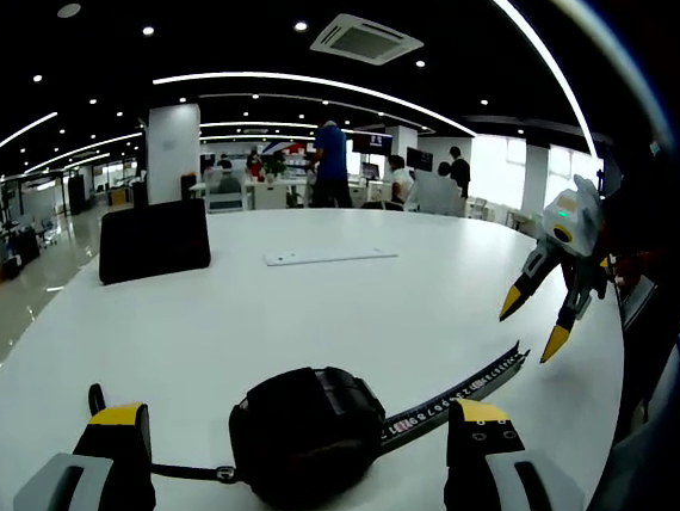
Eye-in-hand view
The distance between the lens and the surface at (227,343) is 0.238m.
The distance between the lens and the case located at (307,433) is 0.087m.
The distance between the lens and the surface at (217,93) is 3.675m.
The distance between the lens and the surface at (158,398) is 0.152m.
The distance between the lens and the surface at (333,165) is 2.663m.
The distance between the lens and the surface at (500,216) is 4.966m.
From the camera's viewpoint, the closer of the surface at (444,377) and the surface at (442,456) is the surface at (442,456).
